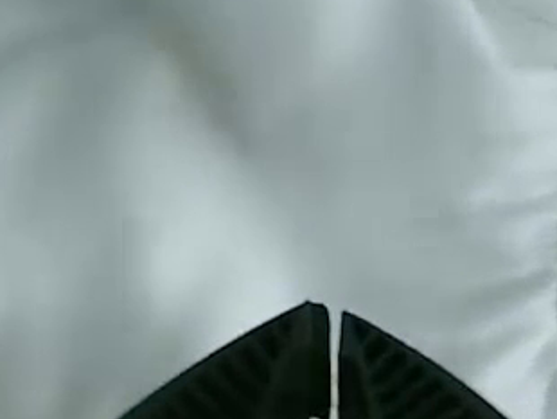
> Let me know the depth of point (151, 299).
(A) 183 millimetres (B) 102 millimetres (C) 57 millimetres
A
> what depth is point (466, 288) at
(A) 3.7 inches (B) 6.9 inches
B
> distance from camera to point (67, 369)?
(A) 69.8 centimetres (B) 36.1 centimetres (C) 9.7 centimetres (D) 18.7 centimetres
D
